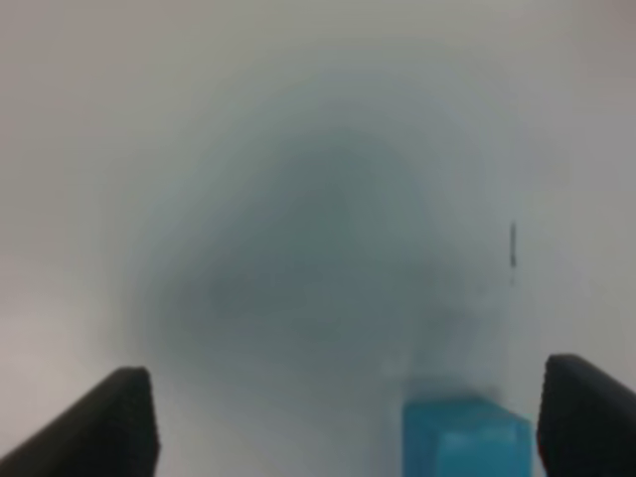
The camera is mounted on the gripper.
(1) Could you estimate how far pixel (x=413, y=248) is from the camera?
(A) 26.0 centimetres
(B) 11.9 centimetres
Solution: A
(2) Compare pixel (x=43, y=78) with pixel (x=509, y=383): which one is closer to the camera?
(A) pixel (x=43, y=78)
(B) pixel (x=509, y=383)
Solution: A
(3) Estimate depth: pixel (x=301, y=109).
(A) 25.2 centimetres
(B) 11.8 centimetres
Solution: A
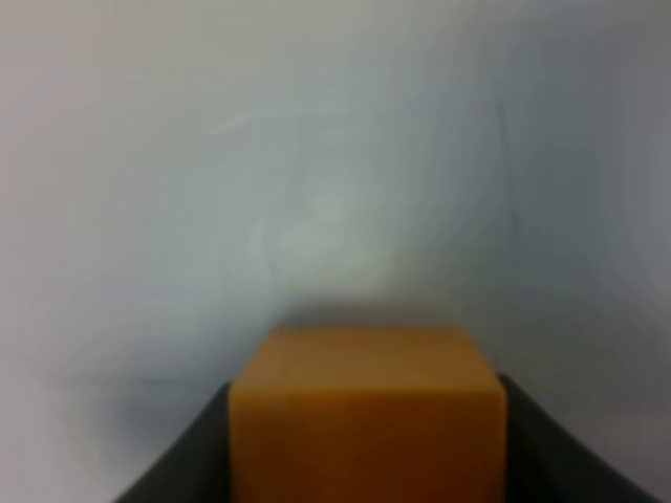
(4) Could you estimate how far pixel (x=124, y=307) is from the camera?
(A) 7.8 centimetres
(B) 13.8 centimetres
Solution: B
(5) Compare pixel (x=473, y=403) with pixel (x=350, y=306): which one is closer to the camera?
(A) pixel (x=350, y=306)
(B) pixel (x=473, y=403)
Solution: B
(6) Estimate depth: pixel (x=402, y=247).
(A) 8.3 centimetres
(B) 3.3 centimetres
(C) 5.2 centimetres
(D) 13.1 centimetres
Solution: D
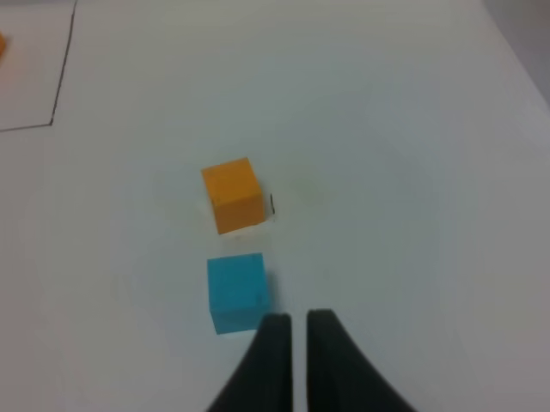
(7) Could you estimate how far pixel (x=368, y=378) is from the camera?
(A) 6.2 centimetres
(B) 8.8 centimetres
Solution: B
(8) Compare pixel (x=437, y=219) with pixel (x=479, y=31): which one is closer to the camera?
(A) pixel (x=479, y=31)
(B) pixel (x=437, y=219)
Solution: B
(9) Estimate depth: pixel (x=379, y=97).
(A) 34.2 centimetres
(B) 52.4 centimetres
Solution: B
